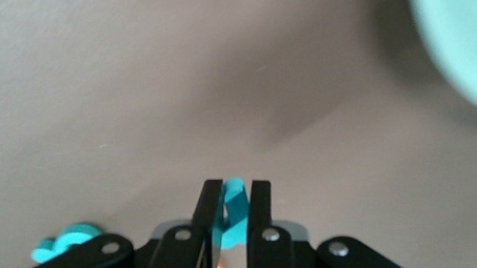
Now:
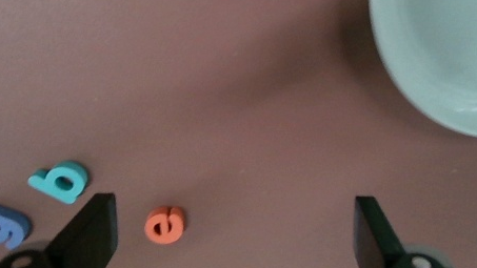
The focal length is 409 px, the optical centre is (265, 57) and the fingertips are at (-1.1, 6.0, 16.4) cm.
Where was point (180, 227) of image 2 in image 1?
out of view
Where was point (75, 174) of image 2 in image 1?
[89, 239]
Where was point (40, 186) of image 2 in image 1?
[47, 259]
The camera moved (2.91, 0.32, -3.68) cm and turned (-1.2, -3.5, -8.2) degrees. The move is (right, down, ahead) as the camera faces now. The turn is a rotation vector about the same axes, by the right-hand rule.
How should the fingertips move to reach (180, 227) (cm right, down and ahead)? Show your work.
Match in image 1: out of view, so can't triangulate
Depth by eye ≈ 27.8 cm
Right of the camera = (x − centre x) × depth ÷ focal length = (180 − 265) × 27.8 ÷ 409 = -5.8 cm
Down from the camera = (y − centre y) × depth ÷ focal length = (227 − 57) × 27.8 ÷ 409 = 11.6 cm
Offset = (right, down, depth) − fingertips = (-5.8, 11.6, 27.8) − (-1.1, 6.0, 16.4) = (-4.7, 5.6, 11.4) cm
Is that point where the fingertips would close? no
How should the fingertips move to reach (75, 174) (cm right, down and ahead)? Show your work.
Match in image 1: (89, 239)
Lens distortion: small
Corrected for the turn = (89, 239) rotated by (1.2, 3.5, 8.2) degrees = (97, 200)
Shift in y = 200 − 174 = 26 px
Pixels from centre = 200 − 57 = 143 px
Depth = (focal length × move down − pixels from centre × move ahead) ÷ shift = (409 × 0.32 − 143 × (-3.68)) ÷ 26 = (130.88 − (-526.24)) ÷ 26 = 657.12 ÷ 26 = 25.3 cm
Right of the camera ≈ -11.9 cm
Down from the camera ≈ 7.4 cm
Offset = (right, down, depth) − fingertips = (-11.9, 7.4, 25.3) − (-1.1, 6.0, 16.4) = (-10.8, 1.4, 8.9) cm
Is that point where the fingertips would close? no
